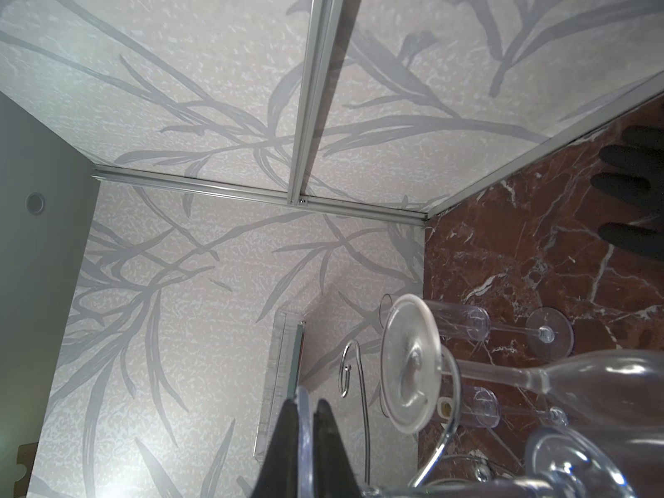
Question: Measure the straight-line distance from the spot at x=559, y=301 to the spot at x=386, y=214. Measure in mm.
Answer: 483mm.

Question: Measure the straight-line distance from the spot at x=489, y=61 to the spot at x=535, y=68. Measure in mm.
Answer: 59mm.

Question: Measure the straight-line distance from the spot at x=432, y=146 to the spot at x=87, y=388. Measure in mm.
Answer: 962mm.

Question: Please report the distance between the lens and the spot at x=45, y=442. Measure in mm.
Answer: 609mm.

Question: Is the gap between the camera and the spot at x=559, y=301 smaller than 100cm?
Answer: Yes.

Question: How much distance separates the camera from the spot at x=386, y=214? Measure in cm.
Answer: 86cm.

